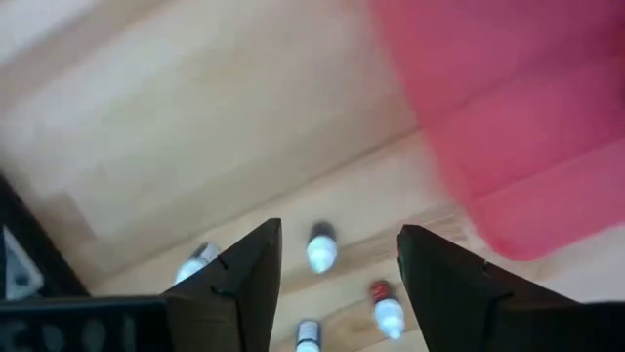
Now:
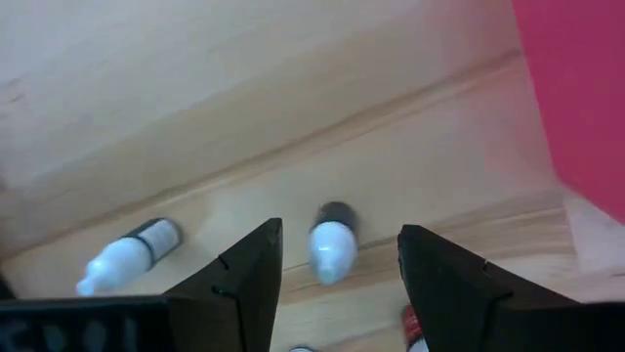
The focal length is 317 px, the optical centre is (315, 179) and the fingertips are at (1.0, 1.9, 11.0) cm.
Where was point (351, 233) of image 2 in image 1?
[333, 242]
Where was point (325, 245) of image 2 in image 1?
[317, 251]
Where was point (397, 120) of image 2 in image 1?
[355, 170]
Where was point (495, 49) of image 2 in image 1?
[404, 125]
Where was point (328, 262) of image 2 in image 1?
[320, 261]
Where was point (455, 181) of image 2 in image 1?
[391, 202]
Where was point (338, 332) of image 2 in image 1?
[330, 307]
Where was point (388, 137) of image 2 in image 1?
[350, 180]
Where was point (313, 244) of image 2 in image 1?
[310, 252]
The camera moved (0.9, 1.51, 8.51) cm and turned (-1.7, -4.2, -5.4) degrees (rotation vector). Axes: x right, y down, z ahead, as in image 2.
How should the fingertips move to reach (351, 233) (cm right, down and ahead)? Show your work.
Same point in image 1: (333, 242)
Lens distortion: small
Without the rotation = (333, 242) rotated by (1.7, 4.2, 5.4) degrees = (351, 235)
Parallax in y = 235 - 233 = 2 px, too small to triangulate
Depth ≈ 12.1 cm
Right of the camera = (x - centre x) * depth / focal length = (351 - 315) * 12.1 / 317 = 1.4 cm
Down from the camera = (y - centre y) * depth / focal length = (233 - 179) * 12.1 / 317 = 2.1 cm
From the fingertips = (right, down, depth) - fingertips = (1.4, 2.1, 12.1) - (1.0, 1.9, 11.0) = (0.4, 0.2, 1.1) cm
If I closed now, would that point be between the fingertips? maybe
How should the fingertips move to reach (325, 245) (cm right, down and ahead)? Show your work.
Same point in image 1: (317, 251)
Lens distortion: small
Without the rotation = (317, 251) rotated by (1.7, 4.2, 5.4) degrees = (334, 242)
Parallax in x = 334 - 325 = 9 px, too small to triangulate
Depth ≈ 11.2 cm
Right of the camera = (x - centre x) * depth / focal length = (325 - 315) * 11.2 / 317 = 0.4 cm
Down from the camera = (y - centre y) * depth / focal length = (245 - 179) * 11.2 / 317 = 2.3 cm
From the fingertips = (right, down, depth) - fingertips = (0.4, 2.3, 11.2) - (1.0, 1.9, 11.0) = (-0.6, 0.4, 0.2) cm
If I closed now, would that point be between the fingertips? yes
